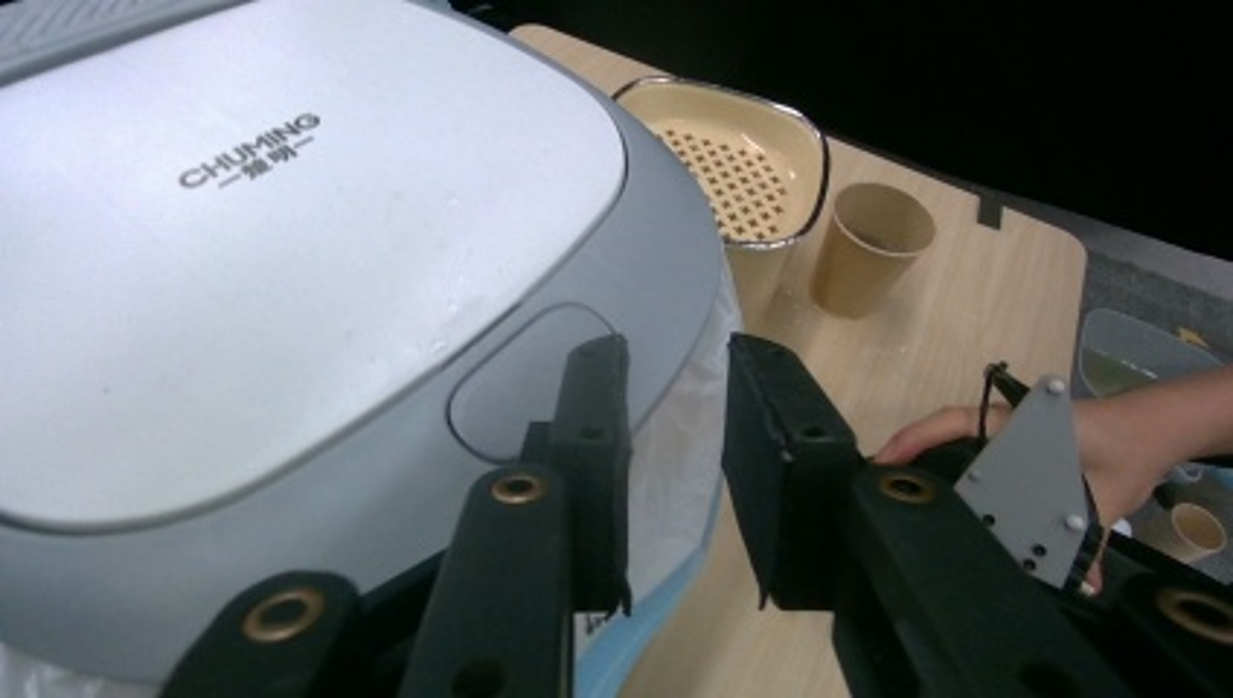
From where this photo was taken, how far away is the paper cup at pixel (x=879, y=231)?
46.1 cm
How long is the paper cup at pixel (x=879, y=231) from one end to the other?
9.5 cm
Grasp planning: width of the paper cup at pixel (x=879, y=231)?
5.6 cm
